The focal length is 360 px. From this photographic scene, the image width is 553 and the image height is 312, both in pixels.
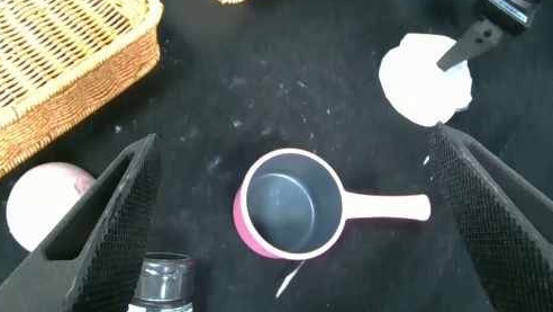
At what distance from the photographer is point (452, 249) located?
0.376 m

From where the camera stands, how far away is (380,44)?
0.436m

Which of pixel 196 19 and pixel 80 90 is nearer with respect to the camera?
pixel 80 90

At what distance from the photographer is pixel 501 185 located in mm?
95

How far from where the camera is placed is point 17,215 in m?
0.239

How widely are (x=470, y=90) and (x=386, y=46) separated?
10.9cm

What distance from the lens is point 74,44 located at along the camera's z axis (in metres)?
0.323

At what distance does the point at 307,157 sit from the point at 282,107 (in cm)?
8.7

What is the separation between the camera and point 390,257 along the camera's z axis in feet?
1.157

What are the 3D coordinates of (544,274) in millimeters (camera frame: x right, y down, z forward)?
(54, 24, 74)

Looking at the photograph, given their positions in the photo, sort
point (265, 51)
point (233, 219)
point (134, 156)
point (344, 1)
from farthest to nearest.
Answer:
point (344, 1) → point (265, 51) → point (233, 219) → point (134, 156)

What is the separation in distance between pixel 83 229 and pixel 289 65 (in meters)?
0.333

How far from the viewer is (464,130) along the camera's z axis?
16.98 inches

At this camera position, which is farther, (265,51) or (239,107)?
(265,51)

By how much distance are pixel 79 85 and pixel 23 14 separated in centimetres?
11.9

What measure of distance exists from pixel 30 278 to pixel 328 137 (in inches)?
12.88

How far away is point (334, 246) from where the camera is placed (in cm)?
34.0

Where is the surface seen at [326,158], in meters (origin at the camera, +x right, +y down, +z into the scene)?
(0.050, 0.002, 0.367)

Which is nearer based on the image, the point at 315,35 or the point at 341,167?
the point at 341,167

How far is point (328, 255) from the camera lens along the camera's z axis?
0.336 m

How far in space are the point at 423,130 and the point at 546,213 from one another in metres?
0.350

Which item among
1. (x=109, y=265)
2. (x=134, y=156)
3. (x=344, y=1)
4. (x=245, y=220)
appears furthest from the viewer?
(x=344, y=1)

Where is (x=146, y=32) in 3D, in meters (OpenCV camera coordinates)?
(-0.103, -0.098, 0.284)
